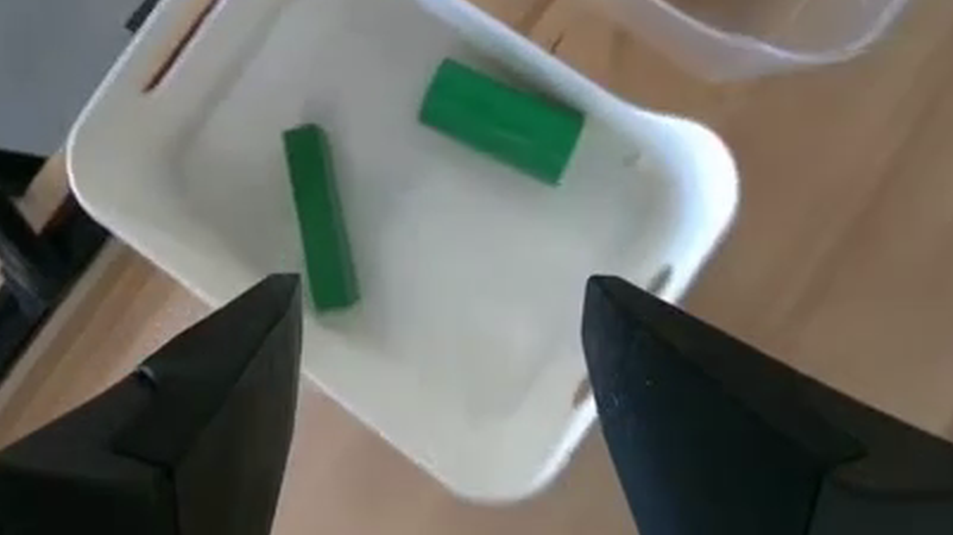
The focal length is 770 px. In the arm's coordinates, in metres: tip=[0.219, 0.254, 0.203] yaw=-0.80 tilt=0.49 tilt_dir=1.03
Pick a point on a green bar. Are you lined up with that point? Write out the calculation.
Green bar: pixel (310, 158)
Spot straight below the gripper: (483, 289)
Error right in the image ≈ -0.067 m
Error up in the image ≈ 0.053 m
Image right, in the arm's axes = (cos(yaw), sin(yaw)) = (cos(-0.80), sin(-0.80)) = (0.697, -0.717)
Image up, in the arm's axes = (-sin(yaw), cos(yaw)) = (0.717, 0.697)
Move = error right × image right + error up × image up = -0.067 × (0.697, -0.717) + 0.053 × (0.717, 0.697) = (-0.009, 0.085) m
Target = tip + move = (0.219, 0.254) + (-0.009, 0.085) = (0.210, 0.339) m
Length of the move = √((-0.009)² + 0.085²) = 0.085 m
Lined up (within 0.02 m)? 0.085 ≥ 0.02, so no
